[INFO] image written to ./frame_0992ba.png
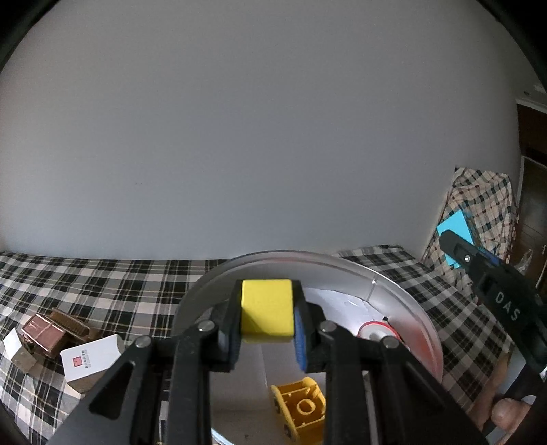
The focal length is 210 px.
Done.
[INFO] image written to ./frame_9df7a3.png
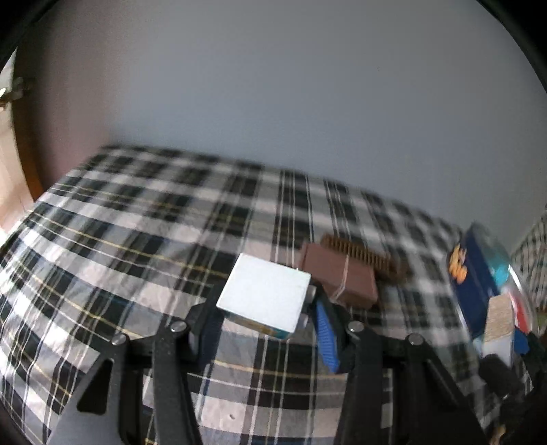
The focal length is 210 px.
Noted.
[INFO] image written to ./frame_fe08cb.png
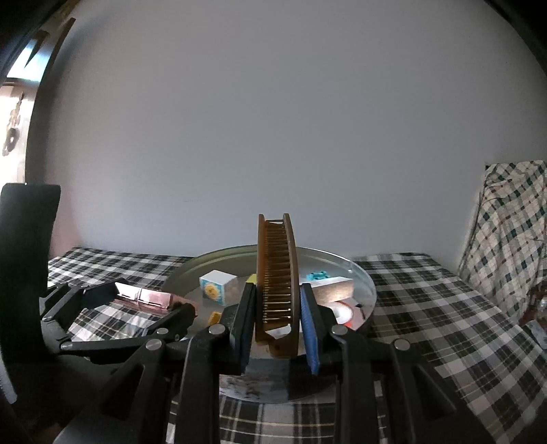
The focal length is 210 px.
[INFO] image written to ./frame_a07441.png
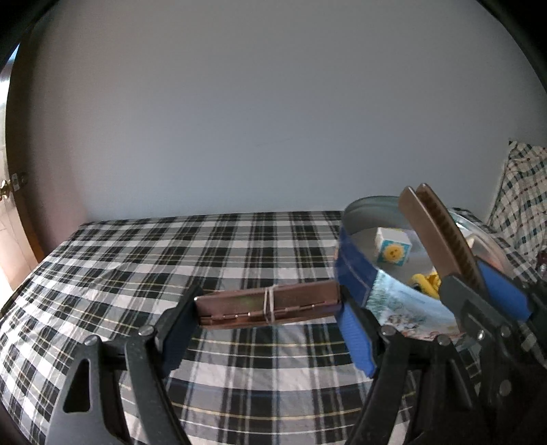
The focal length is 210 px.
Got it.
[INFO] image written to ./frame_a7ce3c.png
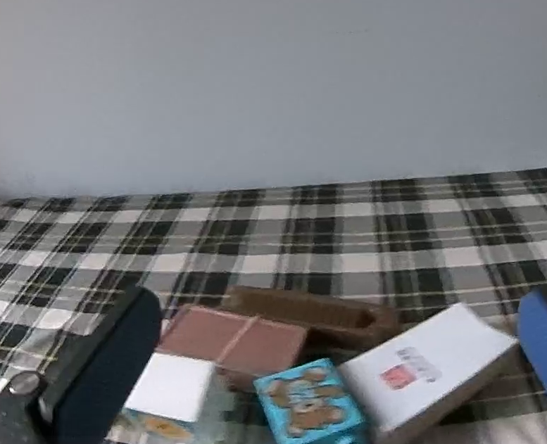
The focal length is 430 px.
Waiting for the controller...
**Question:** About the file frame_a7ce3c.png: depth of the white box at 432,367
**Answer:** 0.172 m

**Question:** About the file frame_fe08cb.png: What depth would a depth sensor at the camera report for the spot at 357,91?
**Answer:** 0.365 m

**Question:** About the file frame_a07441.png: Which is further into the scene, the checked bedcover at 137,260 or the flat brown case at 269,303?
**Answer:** The checked bedcover

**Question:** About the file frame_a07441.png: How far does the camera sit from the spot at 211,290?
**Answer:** 0.237 m

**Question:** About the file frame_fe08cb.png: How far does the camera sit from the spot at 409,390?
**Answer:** 0.041 m

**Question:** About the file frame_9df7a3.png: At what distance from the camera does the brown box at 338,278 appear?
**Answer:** 0.158 m

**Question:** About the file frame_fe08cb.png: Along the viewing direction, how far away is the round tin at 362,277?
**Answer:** 0.265 m

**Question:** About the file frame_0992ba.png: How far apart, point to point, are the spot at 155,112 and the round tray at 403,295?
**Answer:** 0.430 m

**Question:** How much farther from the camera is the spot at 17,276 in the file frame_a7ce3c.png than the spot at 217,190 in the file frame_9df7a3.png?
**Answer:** 0.073 m

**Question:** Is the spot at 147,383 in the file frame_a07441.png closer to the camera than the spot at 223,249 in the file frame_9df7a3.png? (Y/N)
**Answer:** Y

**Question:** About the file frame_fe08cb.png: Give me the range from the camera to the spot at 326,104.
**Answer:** 0.382 m

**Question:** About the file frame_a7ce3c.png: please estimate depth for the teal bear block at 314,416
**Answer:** 0.156 m

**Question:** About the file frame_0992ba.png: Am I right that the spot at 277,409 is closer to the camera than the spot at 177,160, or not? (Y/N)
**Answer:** Y

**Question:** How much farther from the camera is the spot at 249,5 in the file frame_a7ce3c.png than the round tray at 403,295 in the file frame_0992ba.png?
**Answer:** 0.110 m

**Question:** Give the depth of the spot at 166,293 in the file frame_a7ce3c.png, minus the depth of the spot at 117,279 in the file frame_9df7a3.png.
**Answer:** 0.150 m

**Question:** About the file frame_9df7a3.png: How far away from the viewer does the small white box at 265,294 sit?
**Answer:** 0.095 m

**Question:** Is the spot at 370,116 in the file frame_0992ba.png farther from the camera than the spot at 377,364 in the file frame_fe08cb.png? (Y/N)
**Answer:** Y

